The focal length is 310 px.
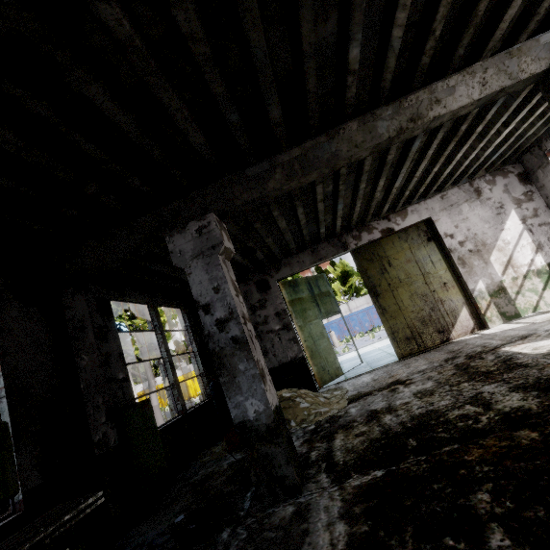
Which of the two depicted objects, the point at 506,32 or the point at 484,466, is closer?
the point at 484,466

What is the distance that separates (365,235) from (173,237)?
24.3ft

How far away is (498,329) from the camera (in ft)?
28.8

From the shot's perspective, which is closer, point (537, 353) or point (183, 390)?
point (537, 353)

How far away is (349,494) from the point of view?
3.39 meters

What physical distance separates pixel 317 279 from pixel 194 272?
838cm

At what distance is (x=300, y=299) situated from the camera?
37.0 feet

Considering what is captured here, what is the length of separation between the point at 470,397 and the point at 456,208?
725 centimetres

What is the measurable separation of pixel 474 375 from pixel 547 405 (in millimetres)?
2096

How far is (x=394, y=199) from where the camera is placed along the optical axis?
9.62 metres

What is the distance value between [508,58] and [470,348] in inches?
247

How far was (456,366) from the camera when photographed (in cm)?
669

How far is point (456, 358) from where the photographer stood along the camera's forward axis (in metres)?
7.41

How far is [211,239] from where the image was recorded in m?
4.53

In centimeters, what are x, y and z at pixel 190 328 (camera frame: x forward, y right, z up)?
(1049, -287, -181)

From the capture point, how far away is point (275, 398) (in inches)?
172

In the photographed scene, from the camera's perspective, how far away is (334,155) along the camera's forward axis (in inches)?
178

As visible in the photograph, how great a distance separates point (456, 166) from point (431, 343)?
210 inches

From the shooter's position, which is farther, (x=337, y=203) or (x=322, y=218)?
(x=322, y=218)

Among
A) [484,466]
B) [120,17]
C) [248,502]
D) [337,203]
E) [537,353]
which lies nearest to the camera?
[120,17]

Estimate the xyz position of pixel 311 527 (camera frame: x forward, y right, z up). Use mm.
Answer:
(3080, 360, -2522)

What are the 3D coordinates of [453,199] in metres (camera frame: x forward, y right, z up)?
(10.08, 5.84, 2.48)

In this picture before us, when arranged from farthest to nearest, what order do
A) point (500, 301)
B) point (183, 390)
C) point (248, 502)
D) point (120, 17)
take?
1. point (183, 390)
2. point (500, 301)
3. point (248, 502)
4. point (120, 17)
